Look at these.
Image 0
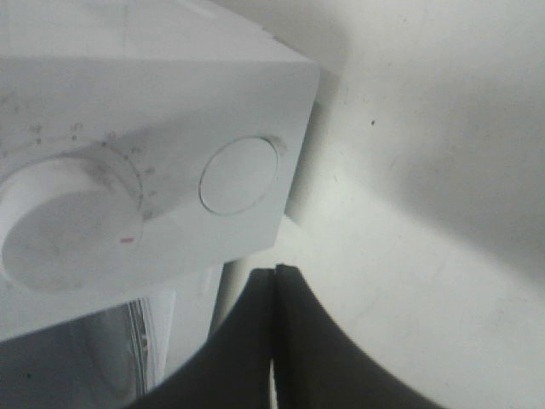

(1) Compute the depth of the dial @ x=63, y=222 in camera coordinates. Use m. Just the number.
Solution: 0.110
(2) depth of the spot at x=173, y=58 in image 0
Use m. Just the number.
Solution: 0.122
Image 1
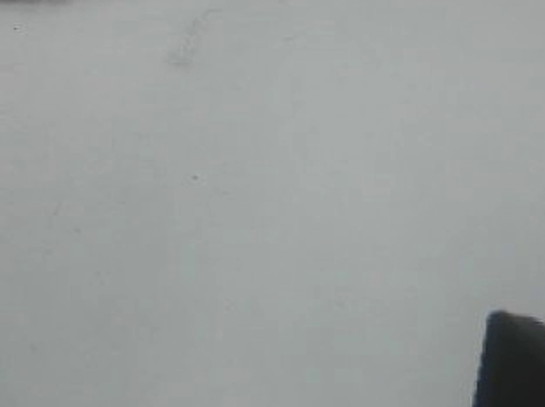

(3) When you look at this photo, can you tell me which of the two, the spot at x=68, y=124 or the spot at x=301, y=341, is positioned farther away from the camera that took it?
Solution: spot at x=68, y=124
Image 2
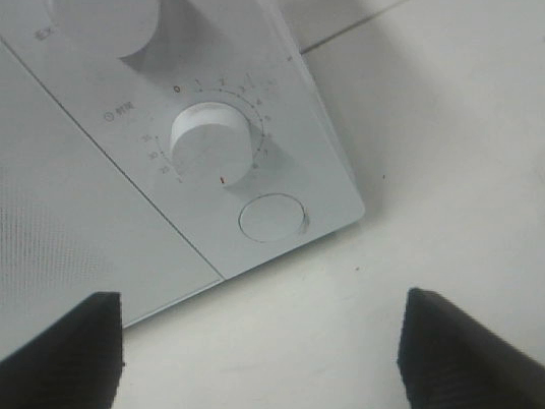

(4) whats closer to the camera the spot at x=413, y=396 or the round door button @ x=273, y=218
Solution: spot at x=413, y=396
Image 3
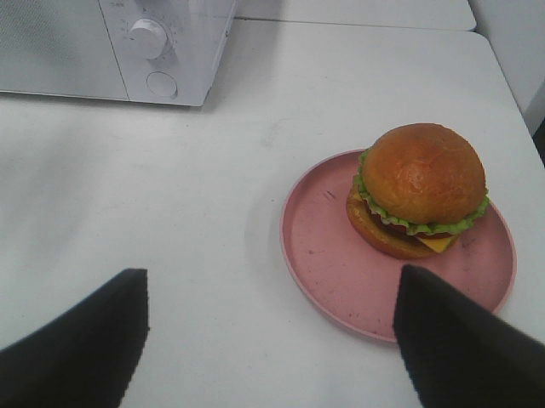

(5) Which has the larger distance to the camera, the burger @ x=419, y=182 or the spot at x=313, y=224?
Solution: spot at x=313, y=224
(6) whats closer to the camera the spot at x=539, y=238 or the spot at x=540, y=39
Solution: spot at x=539, y=238
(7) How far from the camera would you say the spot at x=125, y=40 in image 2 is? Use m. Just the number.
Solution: 0.184
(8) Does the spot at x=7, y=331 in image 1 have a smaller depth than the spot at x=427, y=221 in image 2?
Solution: no
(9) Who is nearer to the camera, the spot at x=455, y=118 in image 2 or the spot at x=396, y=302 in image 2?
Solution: spot at x=396, y=302 in image 2
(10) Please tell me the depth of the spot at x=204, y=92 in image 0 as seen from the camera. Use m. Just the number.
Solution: 0.133
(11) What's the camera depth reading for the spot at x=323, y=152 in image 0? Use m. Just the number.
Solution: 0.189
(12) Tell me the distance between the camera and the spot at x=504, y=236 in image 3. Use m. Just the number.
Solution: 0.393
